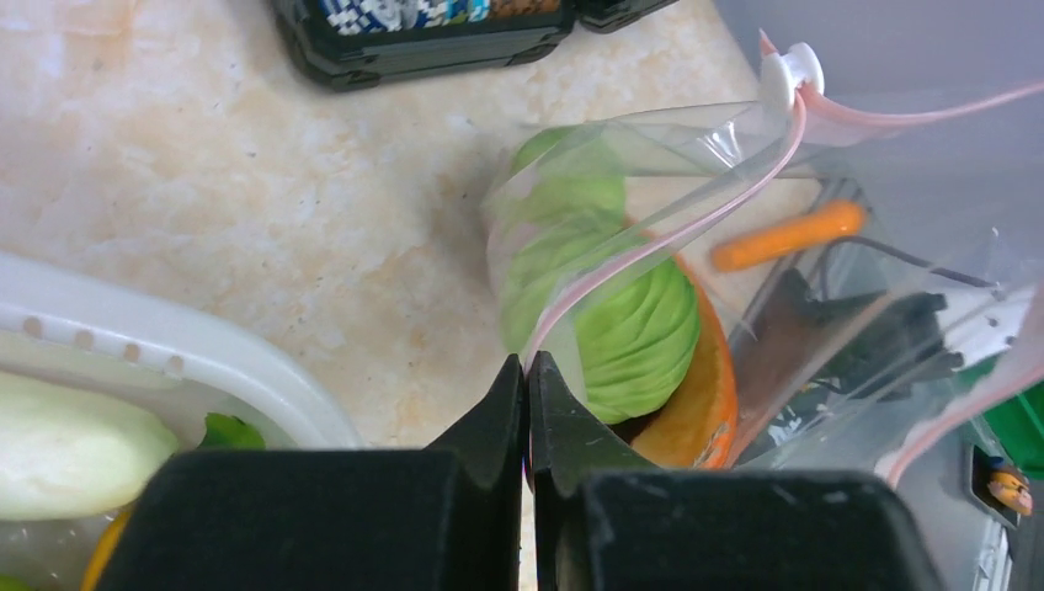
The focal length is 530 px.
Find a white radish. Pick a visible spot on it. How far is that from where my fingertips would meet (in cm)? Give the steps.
Where the fingertips would meet: pixel (530, 365), depth ≈ 14.9 cm
White radish: pixel (85, 443), depth ≈ 21.4 cm
Forward = object depth - fingertip depth = 21.4 - 14.9 = 6.5 cm
Right of the fingertips ≈ -18.2 cm
Down from the fingertips ≈ 4.1 cm
Distance = √(forward² + right² + down²) = √(6.5² + (-18.2)² + 4.1²) = 19.8 cm
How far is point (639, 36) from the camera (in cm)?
52.4
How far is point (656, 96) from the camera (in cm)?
52.3
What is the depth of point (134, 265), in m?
0.28
